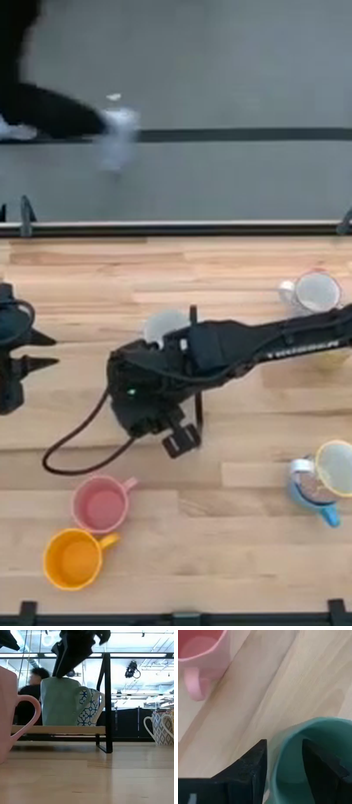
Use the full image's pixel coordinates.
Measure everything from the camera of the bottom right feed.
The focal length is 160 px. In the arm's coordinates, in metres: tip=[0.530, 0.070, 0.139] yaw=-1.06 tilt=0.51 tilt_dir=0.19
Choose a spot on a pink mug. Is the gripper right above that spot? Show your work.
Pink mug: pixel (181, 647)
Spot straight below the gripper: (262, 740)
Gap right in the image ~ -0.119 m
Gap up in the image ~ 0.130 m
Image right, in the arm's axes = (cos(yaw), sin(yaw)) = (cos(-1.06), sin(-1.06)) = (0.489, -0.872)
Image up, in the arm's axes = (-sin(yaw), cos(yaw)) = (0.872, 0.489)
Move = gap right * image right + gap up * image up = -0.119 * (0.489, -0.872) + 0.130 * (0.872, 0.489) = (0.055, 0.167) m
Goal = tip + move = (0.530, 0.070) + (0.055, 0.167) = (0.585, 0.237) m
Length of the move = sqrt(0.055**2 + 0.167**2) = 0.176 m
Lined up (within 0.02 m)? 0.176 >= 0.02, so no
